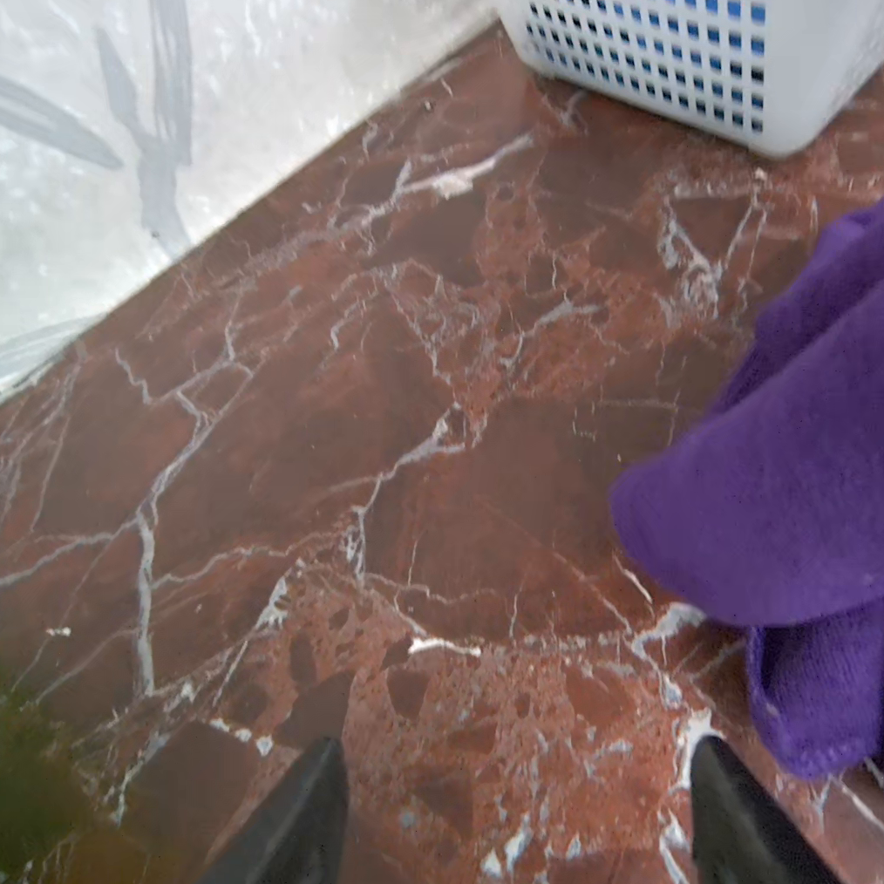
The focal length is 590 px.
Input: Suppose the planner mirrors the frame horizontally. Which side, left or right, holds the white basket located at (734, 26)?
Output: left
Input: Moving sideways, through which edge could the white basket located at (734, 26) leave the frame after the shorter trip: right or left?
Output: right
